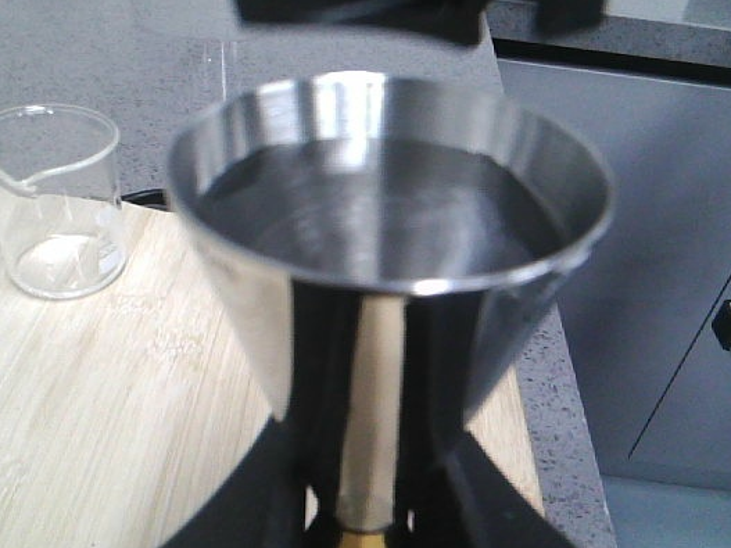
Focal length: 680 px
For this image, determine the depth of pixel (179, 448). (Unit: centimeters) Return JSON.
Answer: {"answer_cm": 22.3}
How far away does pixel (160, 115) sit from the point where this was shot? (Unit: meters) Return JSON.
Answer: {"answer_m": 0.433}
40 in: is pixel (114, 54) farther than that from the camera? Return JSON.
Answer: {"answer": false}
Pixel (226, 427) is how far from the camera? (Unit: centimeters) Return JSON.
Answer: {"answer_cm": 23.1}
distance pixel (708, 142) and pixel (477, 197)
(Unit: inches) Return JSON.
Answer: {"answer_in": 31.7}
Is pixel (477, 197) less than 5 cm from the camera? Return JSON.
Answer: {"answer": false}
